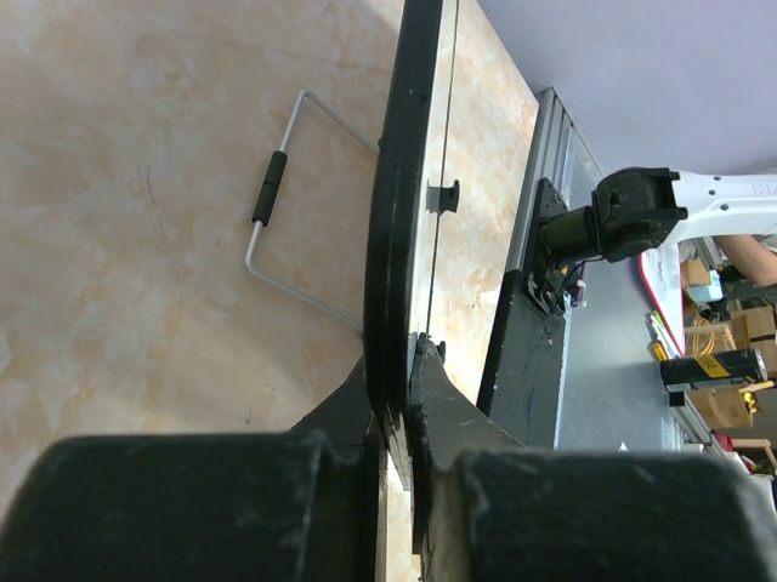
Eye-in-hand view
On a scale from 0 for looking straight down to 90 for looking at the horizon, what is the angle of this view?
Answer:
Roughly 48 degrees
